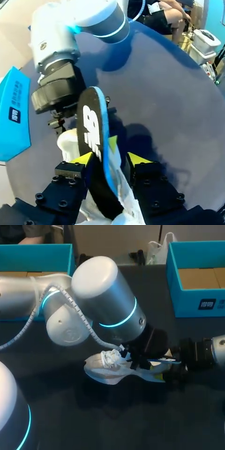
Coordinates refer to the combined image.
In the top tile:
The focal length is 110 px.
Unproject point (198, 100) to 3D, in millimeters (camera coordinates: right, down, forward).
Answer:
(231, -31, 213)

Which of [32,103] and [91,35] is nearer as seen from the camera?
[32,103]

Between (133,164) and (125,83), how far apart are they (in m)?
0.23

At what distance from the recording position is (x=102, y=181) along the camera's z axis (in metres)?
0.10

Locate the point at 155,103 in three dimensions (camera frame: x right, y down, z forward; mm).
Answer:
(104, -22, 240)

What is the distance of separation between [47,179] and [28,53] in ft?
6.95

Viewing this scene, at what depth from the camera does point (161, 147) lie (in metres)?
0.20

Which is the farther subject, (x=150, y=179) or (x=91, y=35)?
(x=91, y=35)

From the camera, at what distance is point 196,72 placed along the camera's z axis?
23.9cm

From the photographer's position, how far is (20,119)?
278 mm

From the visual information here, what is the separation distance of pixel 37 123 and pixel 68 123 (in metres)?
0.15

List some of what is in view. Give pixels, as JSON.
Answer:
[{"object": "insole", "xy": [93, 135]}]

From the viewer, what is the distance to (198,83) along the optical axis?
0.23 m

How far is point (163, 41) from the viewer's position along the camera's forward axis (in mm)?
308

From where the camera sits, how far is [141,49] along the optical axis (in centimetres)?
30.9

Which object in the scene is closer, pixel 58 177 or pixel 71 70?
pixel 58 177

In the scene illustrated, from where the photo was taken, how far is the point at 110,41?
24.0 centimetres

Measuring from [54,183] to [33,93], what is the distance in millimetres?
105
